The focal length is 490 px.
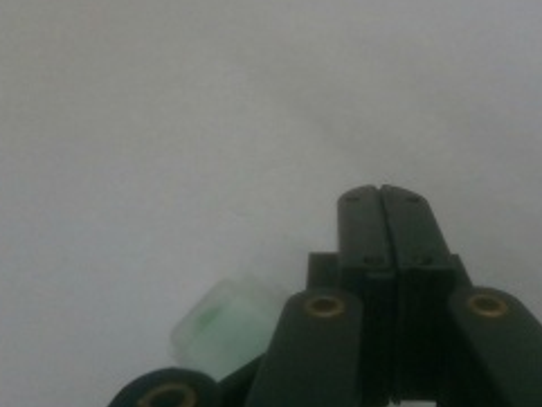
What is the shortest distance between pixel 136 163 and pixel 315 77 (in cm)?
6.8

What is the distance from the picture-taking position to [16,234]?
161mm

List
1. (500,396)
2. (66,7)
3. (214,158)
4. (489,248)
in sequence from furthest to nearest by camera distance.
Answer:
1. (66,7)
2. (214,158)
3. (489,248)
4. (500,396)

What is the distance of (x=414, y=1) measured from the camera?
181mm

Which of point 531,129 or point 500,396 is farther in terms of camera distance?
point 531,129

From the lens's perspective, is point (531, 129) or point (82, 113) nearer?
point (531, 129)

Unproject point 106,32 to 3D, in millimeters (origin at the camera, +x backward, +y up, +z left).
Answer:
(-192, 65, 61)

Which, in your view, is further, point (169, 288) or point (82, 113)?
point (82, 113)

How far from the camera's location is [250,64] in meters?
0.178

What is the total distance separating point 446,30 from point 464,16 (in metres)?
0.010

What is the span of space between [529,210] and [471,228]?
2.0 centimetres

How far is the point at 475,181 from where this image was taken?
149mm

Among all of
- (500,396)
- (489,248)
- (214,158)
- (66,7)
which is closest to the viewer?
(500,396)

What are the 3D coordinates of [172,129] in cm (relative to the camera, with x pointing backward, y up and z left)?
(-17.1, 2.5, 3.3)

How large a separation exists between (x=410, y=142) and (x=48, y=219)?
11.7 centimetres

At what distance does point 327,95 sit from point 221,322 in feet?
0.298

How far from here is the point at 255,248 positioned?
0.489 ft

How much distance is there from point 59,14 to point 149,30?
37 millimetres

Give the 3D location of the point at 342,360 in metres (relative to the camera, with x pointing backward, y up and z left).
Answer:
(-0.062, -0.020, -0.009)

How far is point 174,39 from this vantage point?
0.187m

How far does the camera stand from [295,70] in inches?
6.87

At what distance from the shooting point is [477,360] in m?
0.060

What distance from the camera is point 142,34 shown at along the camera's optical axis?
18.9 cm
